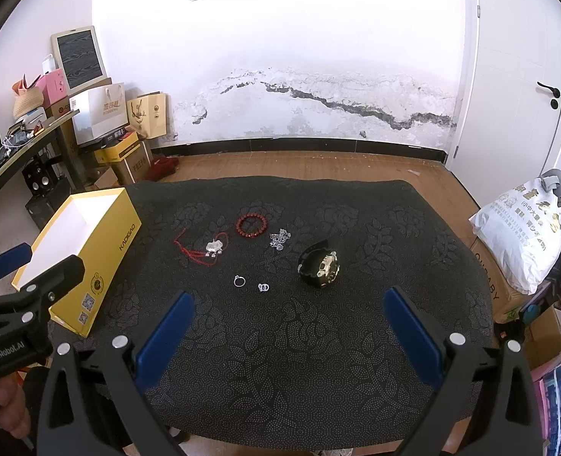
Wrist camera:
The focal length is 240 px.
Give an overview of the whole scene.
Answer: A table with a dark patterned cover holds several small accessories, including a watch, a red beaded loop and a ring, and an open yellow box sits at its left edge. Behind it are a white wall with cracked, peeling paint, a white door and stacked cardboard boxes. Black gripper parts with blue pads show in the foreground.
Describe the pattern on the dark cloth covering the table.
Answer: The cloth has a dotted pattern of leafy branches and flowers.
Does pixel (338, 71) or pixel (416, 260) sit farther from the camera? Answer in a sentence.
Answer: Between pixel (338, 71) and pixel (416, 260), the more distant from the lens is pixel (338, 71).
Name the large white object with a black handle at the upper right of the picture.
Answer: A door
